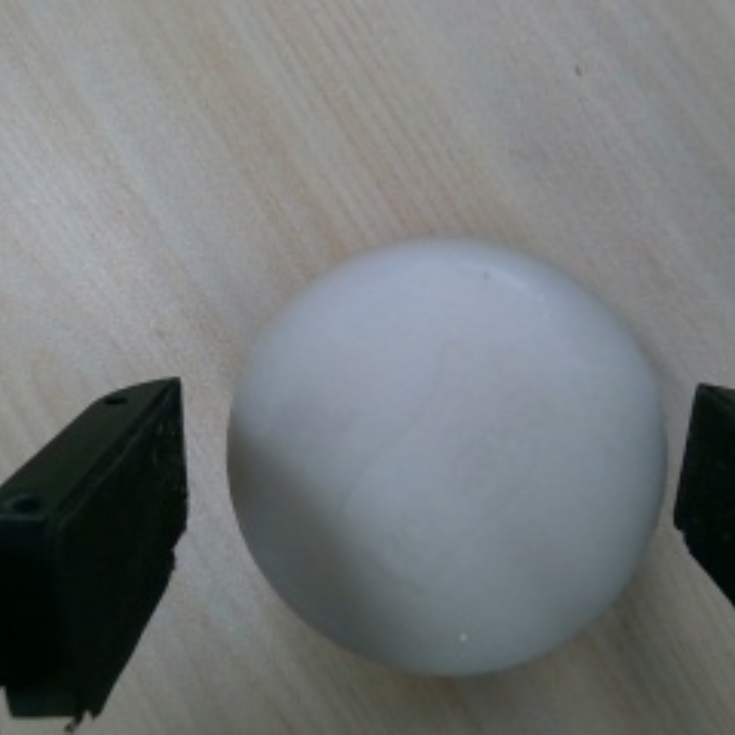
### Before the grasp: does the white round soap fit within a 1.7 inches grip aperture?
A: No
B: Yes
A

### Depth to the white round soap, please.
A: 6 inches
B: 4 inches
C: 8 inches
B

